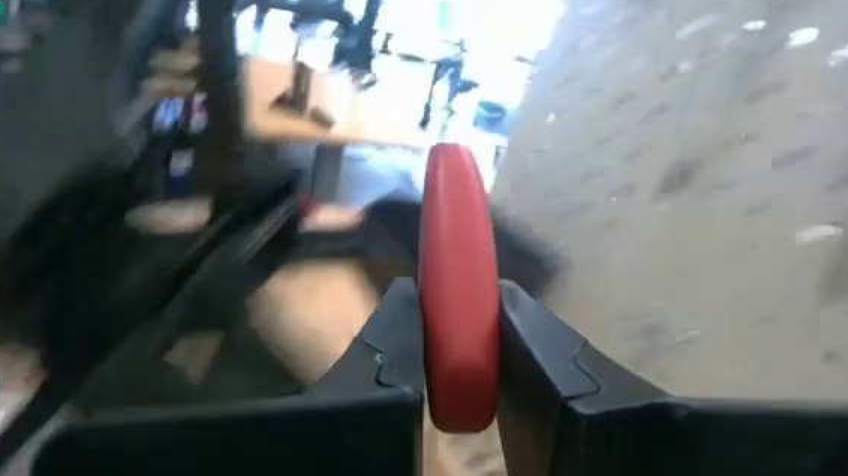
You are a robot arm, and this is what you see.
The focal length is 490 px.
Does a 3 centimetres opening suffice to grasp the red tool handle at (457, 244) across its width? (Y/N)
Y

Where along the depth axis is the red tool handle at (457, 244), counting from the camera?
98 millimetres

